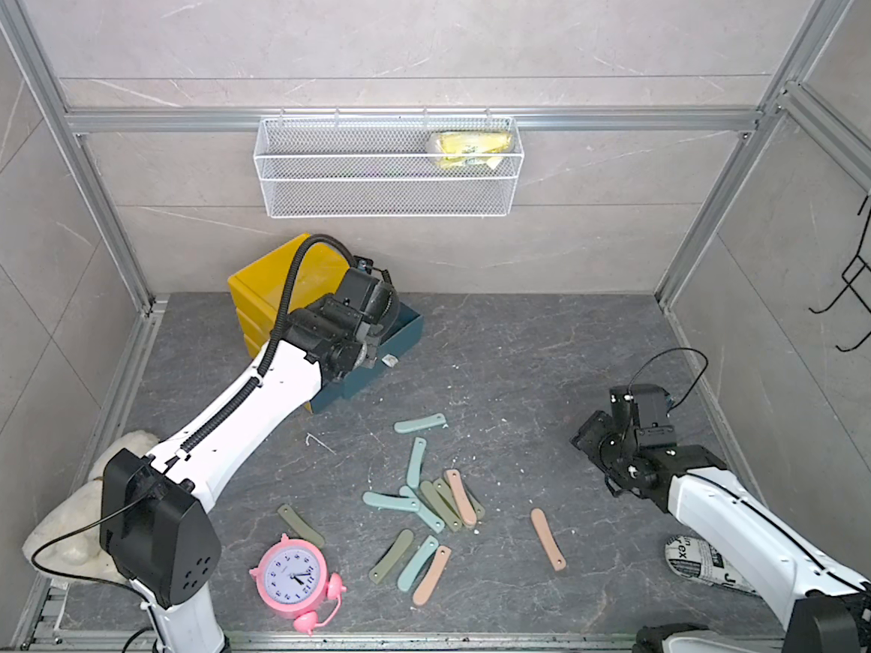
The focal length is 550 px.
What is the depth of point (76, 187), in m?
1.010
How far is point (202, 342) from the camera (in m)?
1.158
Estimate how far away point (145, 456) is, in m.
0.476
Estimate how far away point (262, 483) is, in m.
0.950
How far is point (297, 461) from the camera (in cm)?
97.9
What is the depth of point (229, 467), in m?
0.502
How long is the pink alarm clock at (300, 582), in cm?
14.3
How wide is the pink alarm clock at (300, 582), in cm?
9.8
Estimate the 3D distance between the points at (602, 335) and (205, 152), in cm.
87.7
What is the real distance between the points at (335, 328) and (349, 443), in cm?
45.7
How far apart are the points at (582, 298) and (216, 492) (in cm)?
99.3
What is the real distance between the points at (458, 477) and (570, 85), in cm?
68.4
